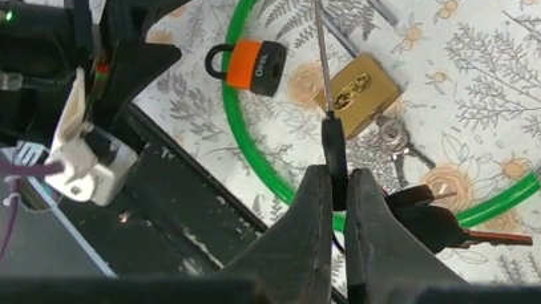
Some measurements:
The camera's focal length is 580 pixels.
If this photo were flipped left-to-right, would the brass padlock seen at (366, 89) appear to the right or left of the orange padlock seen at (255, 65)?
left
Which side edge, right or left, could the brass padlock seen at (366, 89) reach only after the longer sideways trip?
left
